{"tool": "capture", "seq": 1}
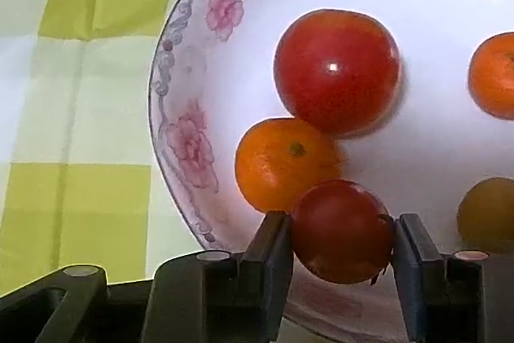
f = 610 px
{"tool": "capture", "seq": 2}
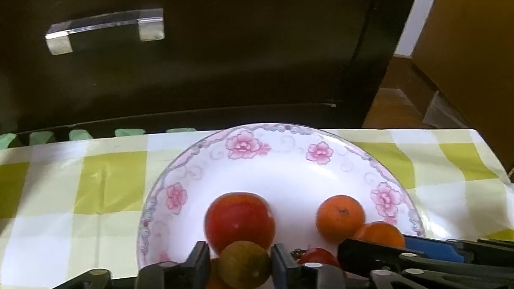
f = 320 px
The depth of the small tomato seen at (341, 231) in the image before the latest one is 14.3 centimeters.
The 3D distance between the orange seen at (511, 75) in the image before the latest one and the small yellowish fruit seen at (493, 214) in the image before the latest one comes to 5.3 centimeters.
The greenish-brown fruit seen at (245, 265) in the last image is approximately 2.4 centimeters in width.
